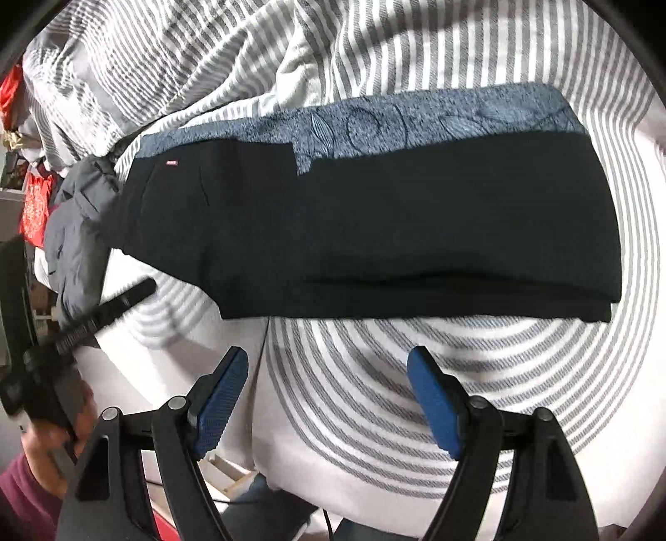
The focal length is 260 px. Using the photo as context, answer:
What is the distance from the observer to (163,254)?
0.806 feet

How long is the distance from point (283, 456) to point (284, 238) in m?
0.21

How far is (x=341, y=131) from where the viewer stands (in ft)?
0.60

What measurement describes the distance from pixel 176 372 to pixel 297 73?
0.37 metres

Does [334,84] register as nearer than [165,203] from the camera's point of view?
Yes

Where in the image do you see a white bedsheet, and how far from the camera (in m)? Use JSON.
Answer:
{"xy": [375, 395], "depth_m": 0.167}

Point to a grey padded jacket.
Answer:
(77, 233)

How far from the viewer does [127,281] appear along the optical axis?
29.9cm

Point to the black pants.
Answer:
[375,225]

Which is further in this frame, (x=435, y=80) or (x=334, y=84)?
(x=334, y=84)

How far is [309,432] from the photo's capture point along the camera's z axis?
191mm

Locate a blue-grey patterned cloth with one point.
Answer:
(416, 121)

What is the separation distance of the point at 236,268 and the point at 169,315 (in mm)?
133

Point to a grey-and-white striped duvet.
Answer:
(187, 63)

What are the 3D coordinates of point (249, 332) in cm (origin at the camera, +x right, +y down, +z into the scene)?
(-7.4, 4.7, 23.2)

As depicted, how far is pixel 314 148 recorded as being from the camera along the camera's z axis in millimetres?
195

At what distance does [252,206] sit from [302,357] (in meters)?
0.13

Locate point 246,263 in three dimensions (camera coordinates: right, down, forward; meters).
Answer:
(-0.067, -0.016, 0.204)

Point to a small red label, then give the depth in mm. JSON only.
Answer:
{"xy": [172, 162], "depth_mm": 261}

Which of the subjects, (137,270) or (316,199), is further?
(137,270)

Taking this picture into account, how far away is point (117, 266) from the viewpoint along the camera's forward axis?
12.56 inches

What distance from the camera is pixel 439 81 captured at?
0.503 feet

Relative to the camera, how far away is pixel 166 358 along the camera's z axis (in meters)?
0.26
